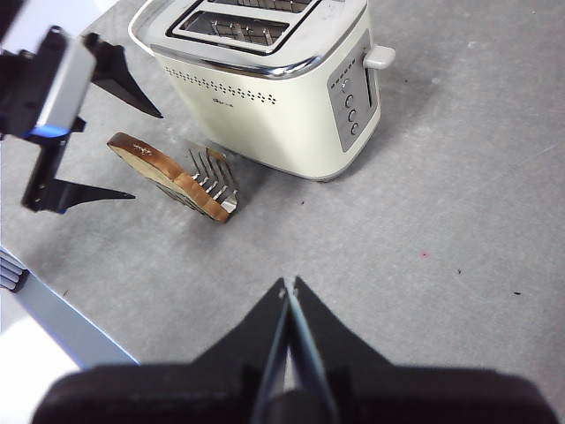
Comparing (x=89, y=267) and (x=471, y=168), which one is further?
(x=89, y=267)

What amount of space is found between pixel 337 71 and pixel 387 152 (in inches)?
6.04

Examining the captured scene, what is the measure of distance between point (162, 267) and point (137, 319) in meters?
0.068

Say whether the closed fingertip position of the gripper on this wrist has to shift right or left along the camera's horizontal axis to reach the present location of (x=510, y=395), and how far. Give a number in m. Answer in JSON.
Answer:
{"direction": "right", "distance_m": 0.029}

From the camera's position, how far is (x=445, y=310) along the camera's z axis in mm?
381

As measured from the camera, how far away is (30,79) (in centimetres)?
27.9

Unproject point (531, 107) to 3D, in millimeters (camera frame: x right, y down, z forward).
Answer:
(291, -124, 480)

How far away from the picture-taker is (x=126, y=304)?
0.484 metres

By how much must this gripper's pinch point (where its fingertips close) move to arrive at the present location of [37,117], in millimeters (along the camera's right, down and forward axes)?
(-175, -94, 152)

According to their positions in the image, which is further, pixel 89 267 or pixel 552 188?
pixel 89 267

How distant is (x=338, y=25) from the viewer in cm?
37.2

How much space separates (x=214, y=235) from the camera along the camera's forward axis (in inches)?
19.88

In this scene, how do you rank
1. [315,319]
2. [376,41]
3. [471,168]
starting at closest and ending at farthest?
[315,319], [471,168], [376,41]

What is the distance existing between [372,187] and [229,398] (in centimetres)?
44.4

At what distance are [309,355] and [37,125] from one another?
0.895 feet

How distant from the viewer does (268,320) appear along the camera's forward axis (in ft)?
0.319

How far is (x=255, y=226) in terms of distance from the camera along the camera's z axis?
1.628ft

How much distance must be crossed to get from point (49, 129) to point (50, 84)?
3.1 centimetres

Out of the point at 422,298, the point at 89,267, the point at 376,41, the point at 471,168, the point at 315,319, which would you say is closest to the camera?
the point at 315,319

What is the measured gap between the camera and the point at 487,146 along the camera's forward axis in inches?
18.43

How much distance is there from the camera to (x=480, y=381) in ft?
0.183

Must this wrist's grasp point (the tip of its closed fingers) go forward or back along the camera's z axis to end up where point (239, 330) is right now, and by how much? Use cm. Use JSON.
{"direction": "back", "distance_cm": 3.1}

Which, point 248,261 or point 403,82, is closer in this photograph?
point 248,261

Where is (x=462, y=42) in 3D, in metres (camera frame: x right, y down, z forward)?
(0.248, -0.241, 0.575)

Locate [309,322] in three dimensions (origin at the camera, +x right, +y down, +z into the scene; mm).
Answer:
(5, 27, 96)

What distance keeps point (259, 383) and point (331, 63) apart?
0.347m

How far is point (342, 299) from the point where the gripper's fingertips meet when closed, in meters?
0.303
